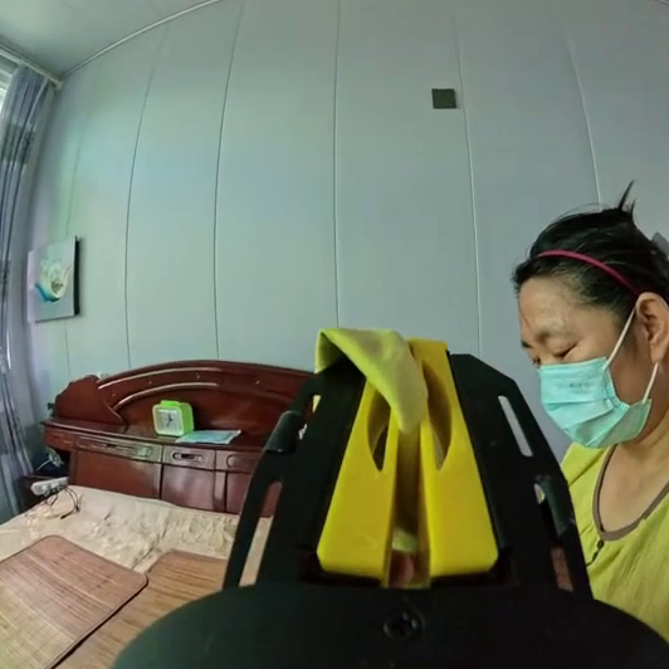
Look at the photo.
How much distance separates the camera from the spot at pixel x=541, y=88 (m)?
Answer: 1.44
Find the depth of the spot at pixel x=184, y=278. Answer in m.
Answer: 2.14
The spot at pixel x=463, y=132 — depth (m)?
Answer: 1.60
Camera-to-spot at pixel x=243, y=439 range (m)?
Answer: 1.91
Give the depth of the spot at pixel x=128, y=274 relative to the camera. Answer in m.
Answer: 2.29
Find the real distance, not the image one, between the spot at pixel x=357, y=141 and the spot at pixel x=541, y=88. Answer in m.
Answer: 1.07
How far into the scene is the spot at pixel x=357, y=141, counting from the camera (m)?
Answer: 1.77
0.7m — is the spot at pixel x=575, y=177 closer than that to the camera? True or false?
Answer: false
